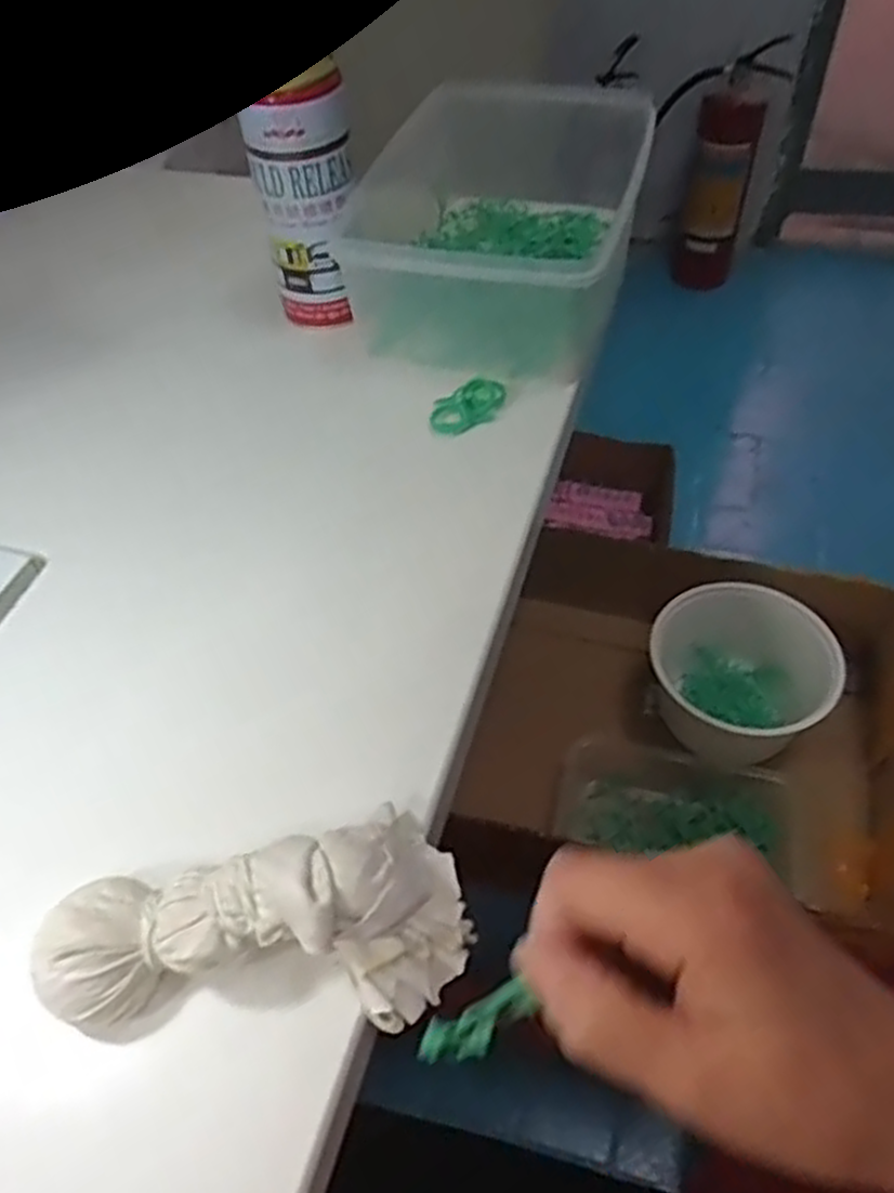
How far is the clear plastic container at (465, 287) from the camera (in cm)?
59.3
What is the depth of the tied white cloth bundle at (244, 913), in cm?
30.8
